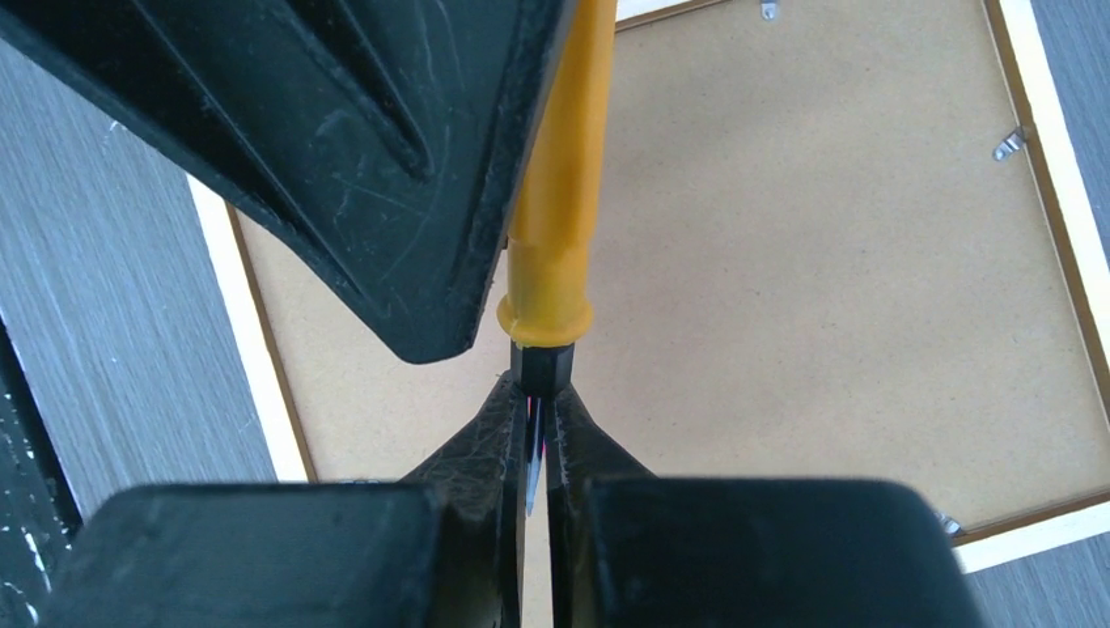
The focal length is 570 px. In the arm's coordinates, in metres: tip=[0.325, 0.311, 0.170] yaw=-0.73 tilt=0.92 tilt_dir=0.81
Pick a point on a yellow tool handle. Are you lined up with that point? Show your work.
Yellow tool handle: at (545, 313)
Going straight down, the gripper lands at: (528, 369)
Error right in the picture ≈ 0.001 m
Error up in the picture ≈ 0.017 m
Picture right, in the arm's axes = (cos(yaw), sin(yaw)) = (cos(-0.73), sin(-0.73)) = (0.745, -0.667)
Picture up, in the arm's axes = (-sin(yaw), cos(yaw)) = (0.667, 0.745)
Move = error right · picture right + error up · picture up = 0.001 · (0.745, -0.667) + 0.017 · (0.667, 0.745) = (0.012, 0.012) m
New position = tip + move = (0.325, 0.311) + (0.012, 0.012) = (0.337, 0.323) m
Distance to move = √(0.012² + 0.012²) = 0.017 m
Lined up (within 0.02 m)? 0.017 < 0.02, so yes
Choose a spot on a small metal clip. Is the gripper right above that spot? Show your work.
Small metal clip: at (1011, 144)
Going straight down, the gripper lands at: (528, 369)
Error right in the picture ≈ 0.257 m
Error up in the picture ≈ 0.118 m
Picture right, in the arm's axes = (cos(yaw), sin(yaw)) = (cos(-0.73), sin(-0.73)) = (0.745, -0.667)
Picture up, in the arm's axes = (-sin(yaw), cos(yaw)) = (0.667, 0.745)
Move = error right · picture right + error up · picture up = 0.257 · (0.745, -0.667) + 0.118 · (0.667, 0.745) = (0.270, -0.084) m
New position = tip + move = (0.325, 0.311) + (0.270, -0.084) = (0.595, 0.227) m
Distance to move = √(0.270² + (-0.084)²) = 0.283 m
Lined up (within 0.02 m)? 0.283 ≥ 0.02, so no
